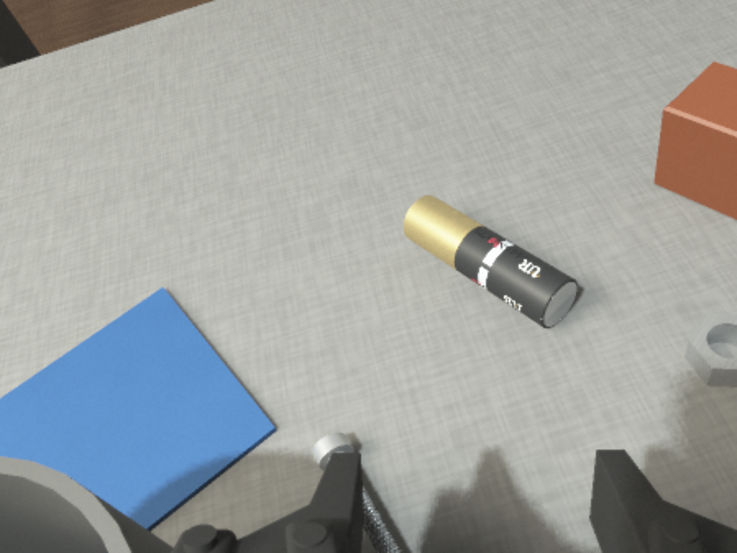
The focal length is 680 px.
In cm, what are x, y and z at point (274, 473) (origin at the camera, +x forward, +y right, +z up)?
(21.0, -2.9, -6.1)

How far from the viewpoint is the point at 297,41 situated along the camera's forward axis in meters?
0.369

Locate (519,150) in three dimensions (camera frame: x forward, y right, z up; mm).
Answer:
(276, 62, 51)

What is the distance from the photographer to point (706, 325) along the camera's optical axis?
195 millimetres

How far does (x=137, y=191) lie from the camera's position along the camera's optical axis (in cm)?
31.8

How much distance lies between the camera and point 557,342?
21.5cm

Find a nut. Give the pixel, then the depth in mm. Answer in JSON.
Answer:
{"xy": [732, 335], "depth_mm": 196}

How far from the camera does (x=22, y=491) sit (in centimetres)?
13.1

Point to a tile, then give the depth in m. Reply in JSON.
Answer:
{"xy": [130, 414], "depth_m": 0.235}

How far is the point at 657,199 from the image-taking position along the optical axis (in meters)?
0.243

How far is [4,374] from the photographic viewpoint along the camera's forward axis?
265 mm

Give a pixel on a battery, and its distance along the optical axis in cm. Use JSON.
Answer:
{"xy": [491, 261], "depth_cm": 22.1}

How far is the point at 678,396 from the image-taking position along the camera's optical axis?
0.194 metres

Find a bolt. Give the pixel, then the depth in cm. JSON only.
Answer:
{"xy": [373, 519], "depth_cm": 18.4}

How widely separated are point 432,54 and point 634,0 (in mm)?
99
